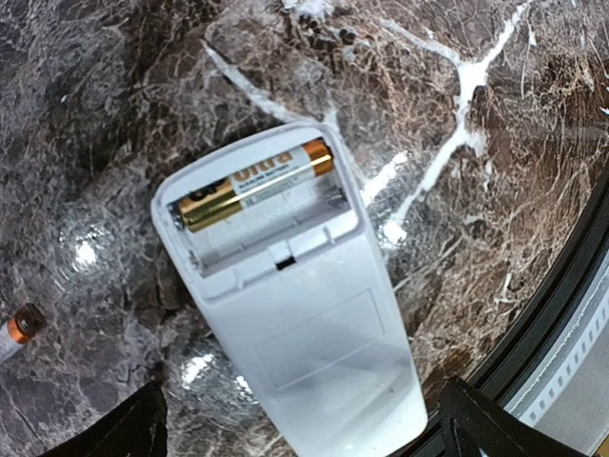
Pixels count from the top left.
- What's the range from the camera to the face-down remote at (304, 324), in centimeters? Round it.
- 9 cm.
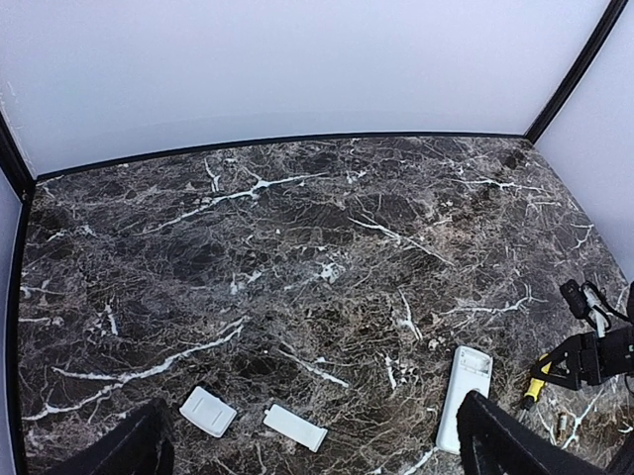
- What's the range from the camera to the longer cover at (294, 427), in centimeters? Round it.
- 31 cm.
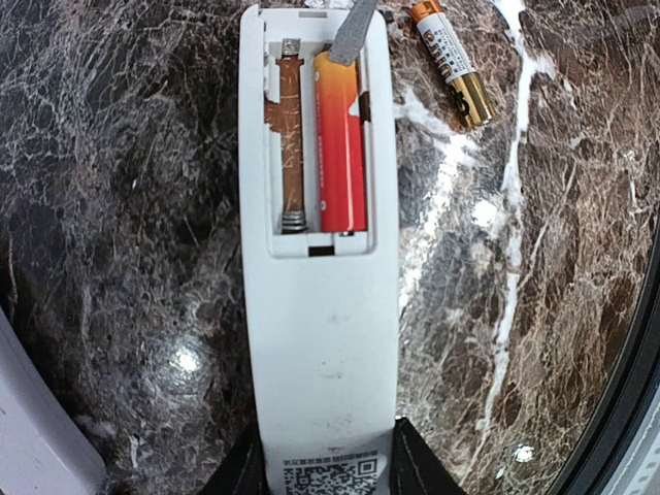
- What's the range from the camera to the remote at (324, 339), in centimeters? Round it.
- 8 cm.
